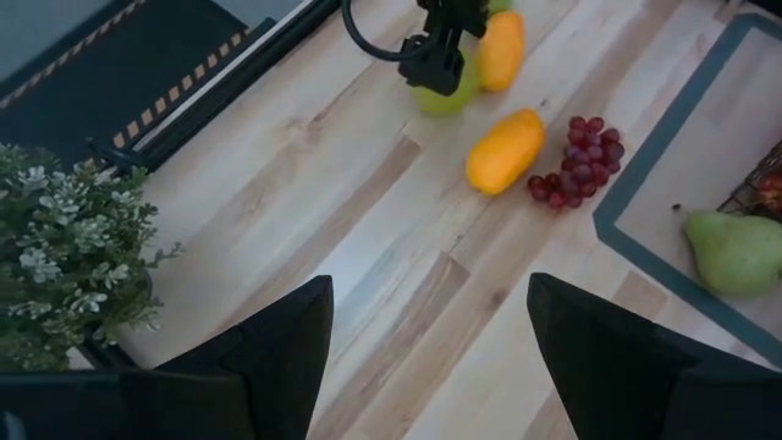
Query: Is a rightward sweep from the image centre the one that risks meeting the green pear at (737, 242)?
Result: Yes
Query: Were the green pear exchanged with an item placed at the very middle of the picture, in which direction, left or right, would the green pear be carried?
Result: Left
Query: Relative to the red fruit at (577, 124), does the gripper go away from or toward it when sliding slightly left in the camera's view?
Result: Away from
